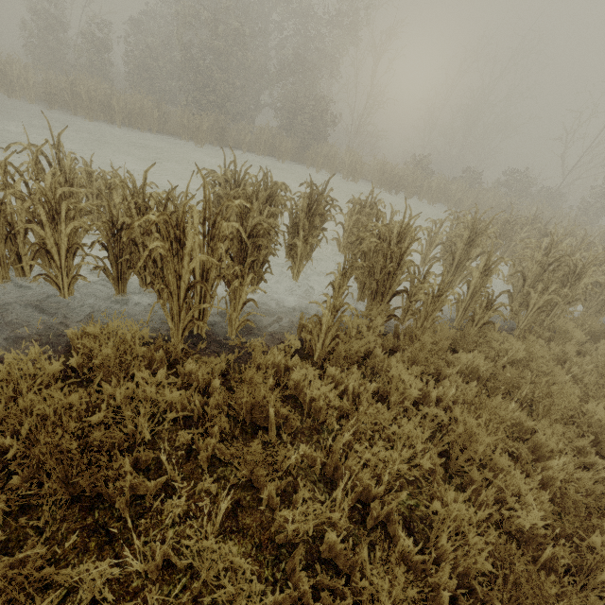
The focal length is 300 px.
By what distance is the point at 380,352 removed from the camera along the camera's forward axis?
4324 mm

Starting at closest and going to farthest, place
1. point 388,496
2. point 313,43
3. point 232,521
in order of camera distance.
point 232,521, point 388,496, point 313,43

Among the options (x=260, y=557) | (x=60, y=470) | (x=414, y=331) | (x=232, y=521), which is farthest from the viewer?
(x=414, y=331)

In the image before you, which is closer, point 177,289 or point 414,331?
point 177,289

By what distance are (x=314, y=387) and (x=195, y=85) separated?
22.6 meters

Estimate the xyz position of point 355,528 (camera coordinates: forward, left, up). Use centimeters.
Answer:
(255, -45, -191)

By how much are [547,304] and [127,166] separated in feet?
43.2

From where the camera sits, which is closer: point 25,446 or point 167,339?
point 25,446

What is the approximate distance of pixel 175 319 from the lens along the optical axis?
348cm

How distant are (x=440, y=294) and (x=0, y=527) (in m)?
5.19

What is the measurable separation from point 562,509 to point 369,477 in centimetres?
229

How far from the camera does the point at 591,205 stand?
20062 mm

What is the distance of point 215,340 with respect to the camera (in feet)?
13.5

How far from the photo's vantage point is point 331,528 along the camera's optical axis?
7.47 ft

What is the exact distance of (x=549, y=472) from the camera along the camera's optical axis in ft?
10.3

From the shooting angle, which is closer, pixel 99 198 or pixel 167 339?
pixel 167 339

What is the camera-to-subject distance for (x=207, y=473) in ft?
8.69

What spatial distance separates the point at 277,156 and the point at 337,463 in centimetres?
2097

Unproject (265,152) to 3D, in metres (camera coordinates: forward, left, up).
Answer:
(20.38, 2.52, 10.09)

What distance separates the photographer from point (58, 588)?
6.16ft

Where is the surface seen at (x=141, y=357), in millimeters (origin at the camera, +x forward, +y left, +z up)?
(3100, 1652, -567)

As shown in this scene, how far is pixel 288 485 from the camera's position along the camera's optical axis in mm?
2723

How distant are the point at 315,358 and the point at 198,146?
18.1m
